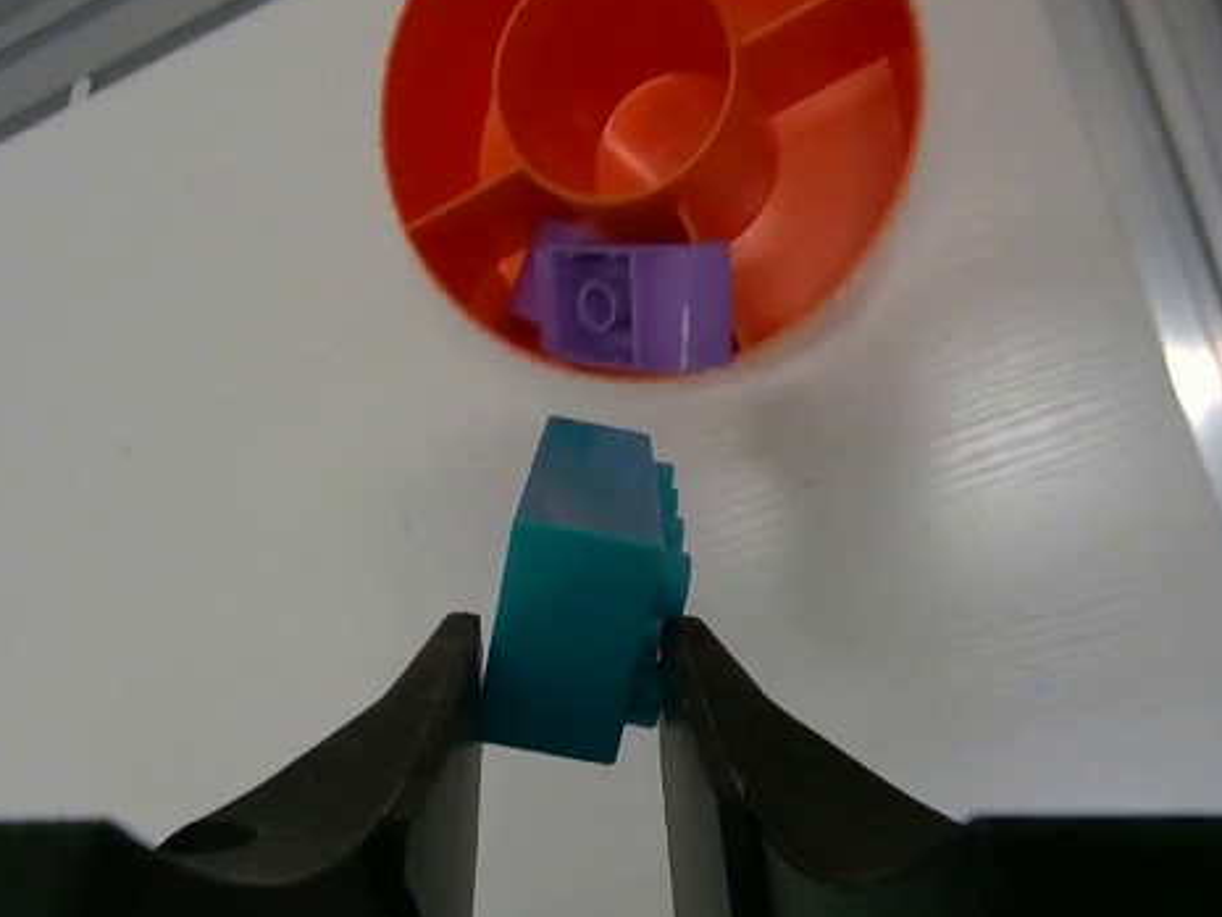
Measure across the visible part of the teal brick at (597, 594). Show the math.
Real span: about 2.4 cm
Opposite edges: (502, 575), (682, 611)
Span in pixels = sqrt((682 - 502)^2 + (611 - 575)^2) = 184 px
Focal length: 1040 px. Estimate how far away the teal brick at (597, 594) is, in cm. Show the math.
Depth = focal length * real span / span in pixels = 1040 * 2.4 / 184 = 13.6 cm
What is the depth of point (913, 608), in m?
0.353
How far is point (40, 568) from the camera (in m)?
0.450
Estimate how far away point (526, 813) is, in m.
0.395
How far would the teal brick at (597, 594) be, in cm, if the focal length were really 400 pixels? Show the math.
Depth = focal length * real span / span in pixels = 400 * 2.4 / 184 = 5.2 cm
